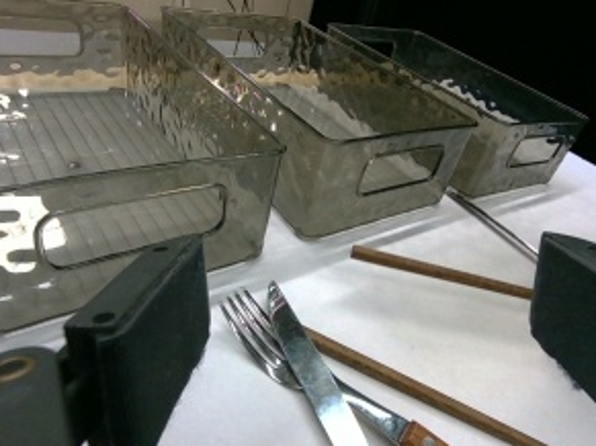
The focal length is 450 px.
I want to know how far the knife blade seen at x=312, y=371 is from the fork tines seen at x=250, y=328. approx. 4 centimeters
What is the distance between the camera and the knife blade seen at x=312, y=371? approx. 21 centimeters
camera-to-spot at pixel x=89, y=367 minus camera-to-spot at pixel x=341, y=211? approx. -23 centimeters
